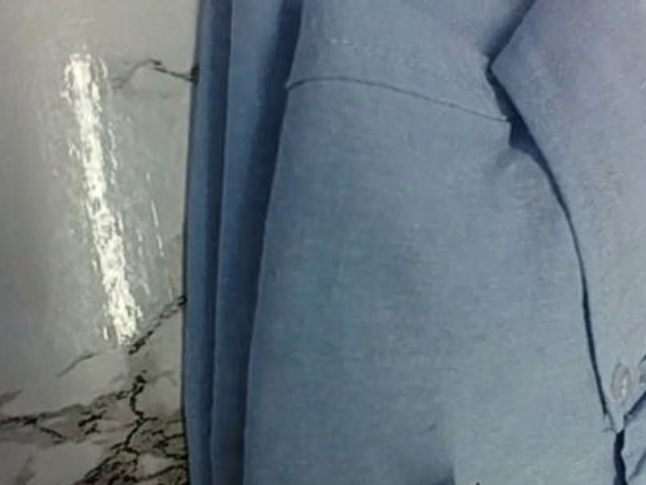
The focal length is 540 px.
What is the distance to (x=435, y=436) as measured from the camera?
4.13 inches

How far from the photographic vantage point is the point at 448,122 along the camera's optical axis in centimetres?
10.1

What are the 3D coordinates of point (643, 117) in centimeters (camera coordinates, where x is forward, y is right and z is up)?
(12.2, 8.4, 3.3)

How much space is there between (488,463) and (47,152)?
0.114 m

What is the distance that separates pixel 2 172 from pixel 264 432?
67 mm

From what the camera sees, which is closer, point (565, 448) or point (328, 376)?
point (328, 376)

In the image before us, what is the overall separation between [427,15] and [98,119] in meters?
0.073

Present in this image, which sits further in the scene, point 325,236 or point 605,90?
point 605,90

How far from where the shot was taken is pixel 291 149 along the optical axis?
9.2cm

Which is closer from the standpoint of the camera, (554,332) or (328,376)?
(328,376)

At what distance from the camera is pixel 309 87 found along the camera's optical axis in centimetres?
9.0

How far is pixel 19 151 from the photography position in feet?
0.283

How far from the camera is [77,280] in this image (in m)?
0.093

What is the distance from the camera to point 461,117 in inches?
4.06

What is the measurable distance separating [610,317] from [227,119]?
10.6 centimetres

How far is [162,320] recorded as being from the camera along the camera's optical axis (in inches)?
4.03

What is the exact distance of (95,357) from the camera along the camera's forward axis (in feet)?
0.314

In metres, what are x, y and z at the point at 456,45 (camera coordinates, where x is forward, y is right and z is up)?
(0.105, 0.028, 0.041)

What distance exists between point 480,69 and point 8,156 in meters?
0.095

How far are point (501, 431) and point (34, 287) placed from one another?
0.103 m

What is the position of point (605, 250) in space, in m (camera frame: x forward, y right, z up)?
(0.122, 0.070, -0.002)
